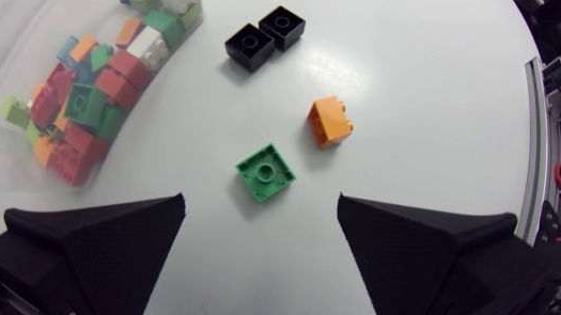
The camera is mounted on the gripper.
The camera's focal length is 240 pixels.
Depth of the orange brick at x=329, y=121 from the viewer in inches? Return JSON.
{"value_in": 6.7}
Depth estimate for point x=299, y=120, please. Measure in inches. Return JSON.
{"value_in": 8.0}
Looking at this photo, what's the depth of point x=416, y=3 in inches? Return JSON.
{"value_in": 9.6}
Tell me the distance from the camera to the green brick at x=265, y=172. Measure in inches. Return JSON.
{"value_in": 7.1}
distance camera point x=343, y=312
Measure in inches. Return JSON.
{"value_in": 6.8}
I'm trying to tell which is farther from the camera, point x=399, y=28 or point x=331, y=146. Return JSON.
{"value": "point x=399, y=28"}
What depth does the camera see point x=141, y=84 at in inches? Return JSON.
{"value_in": 7.4}
